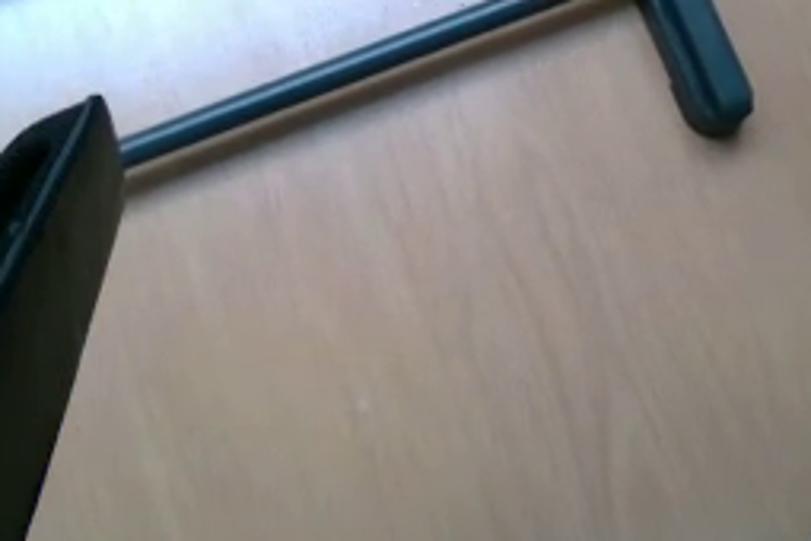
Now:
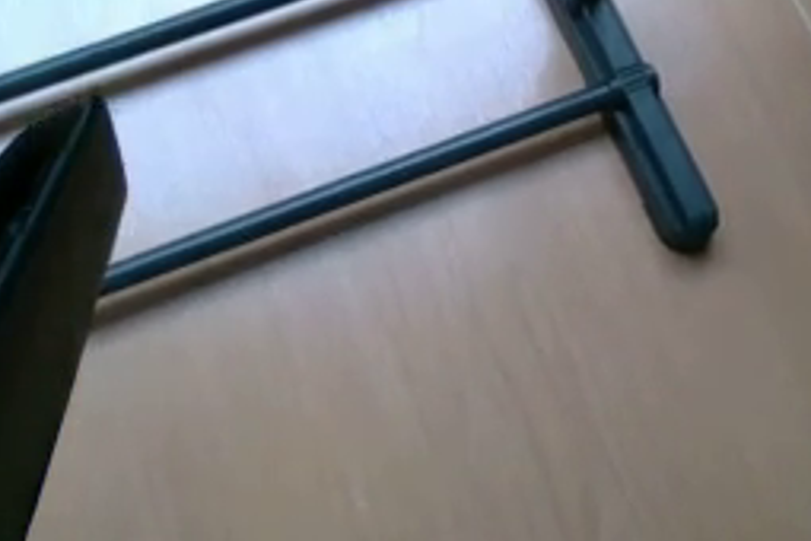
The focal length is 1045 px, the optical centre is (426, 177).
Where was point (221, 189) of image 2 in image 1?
[205, 65]
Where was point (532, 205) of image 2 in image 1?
[549, 83]
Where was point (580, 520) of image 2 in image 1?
[592, 421]
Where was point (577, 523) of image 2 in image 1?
[588, 425]
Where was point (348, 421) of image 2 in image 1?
[347, 318]
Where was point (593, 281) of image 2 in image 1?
[613, 168]
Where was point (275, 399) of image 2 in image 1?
[269, 295]
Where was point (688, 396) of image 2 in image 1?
[711, 292]
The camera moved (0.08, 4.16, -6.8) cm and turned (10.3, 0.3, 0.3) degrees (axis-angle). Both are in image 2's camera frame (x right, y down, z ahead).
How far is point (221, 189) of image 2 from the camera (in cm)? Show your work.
In image 1: (205, 65)
Lens distortion: small
Corrected for the turn = (205, 65) rotated by (-10.3, -0.3, -0.3) degrees = (200, 255)
Disparity in y = 255 - 189 = 66 px
Pixels from centre = 255 - 177 = 78 px
Depth = (focal length × move down - pixels from centre × move ahead) / disparity = (1045 × 4.16 - 78 × (-6.8)) / 66 = (4347.2 - (-530.4)) / 66 = 4877.6 / 66 = 73.9 cm
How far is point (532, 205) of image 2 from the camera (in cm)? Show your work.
In image 1: (549, 83)
Lens distortion: small
Corrected for the turn = (549, 83) rotated by (-10.3, -0.3, -0.3) degrees = (543, 271)
Disparity in y = 271 - 205 = 66 px
Pixels from centre = 271 - 177 = 94 px
Depth = (focal length × move down - pixels from centre × move ahead) / disparity = (1045 × 4.16 - 94 × (-6.8)) / 66 = (4347.2 - (-639.2)) / 66 = 4986.4 / 66 = 75.6 cm
